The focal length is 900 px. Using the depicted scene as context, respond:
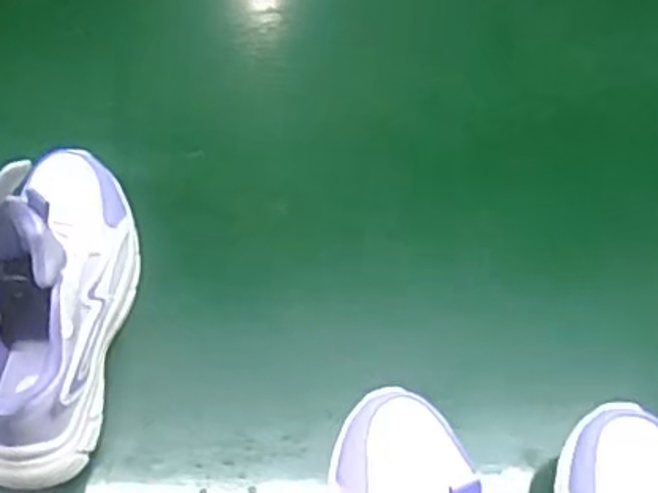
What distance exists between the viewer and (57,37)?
31.51 inches

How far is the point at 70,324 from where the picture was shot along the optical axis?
56.1 centimetres

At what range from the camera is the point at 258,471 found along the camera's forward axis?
608 millimetres

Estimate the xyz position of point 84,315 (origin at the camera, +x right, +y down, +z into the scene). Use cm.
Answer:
(-16.0, 4.5, 57.9)

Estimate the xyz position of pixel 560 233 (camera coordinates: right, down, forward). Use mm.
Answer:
(176, -10, 704)

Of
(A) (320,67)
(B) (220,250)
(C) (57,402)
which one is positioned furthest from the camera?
(A) (320,67)

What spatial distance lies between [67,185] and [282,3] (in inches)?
10.78

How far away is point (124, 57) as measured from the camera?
77.6 centimetres

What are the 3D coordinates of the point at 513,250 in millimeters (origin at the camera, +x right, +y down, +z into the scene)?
(140, 3, 700)

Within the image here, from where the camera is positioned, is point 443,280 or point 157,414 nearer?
point 157,414

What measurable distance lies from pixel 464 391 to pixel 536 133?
0.728ft

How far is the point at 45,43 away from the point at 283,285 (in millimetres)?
331

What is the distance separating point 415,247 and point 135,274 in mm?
214

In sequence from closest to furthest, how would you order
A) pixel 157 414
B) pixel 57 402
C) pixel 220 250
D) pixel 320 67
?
pixel 57 402 → pixel 157 414 → pixel 220 250 → pixel 320 67

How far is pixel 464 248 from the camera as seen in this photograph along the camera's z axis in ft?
2.295

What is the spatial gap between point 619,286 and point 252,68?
0.340 meters

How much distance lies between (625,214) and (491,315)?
132 mm

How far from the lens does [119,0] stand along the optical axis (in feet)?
2.641

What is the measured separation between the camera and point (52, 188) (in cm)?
62.3

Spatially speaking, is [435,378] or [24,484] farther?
[435,378]

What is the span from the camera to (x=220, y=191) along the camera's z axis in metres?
0.705

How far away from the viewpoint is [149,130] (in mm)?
731

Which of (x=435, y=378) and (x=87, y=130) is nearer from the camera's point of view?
(x=435, y=378)
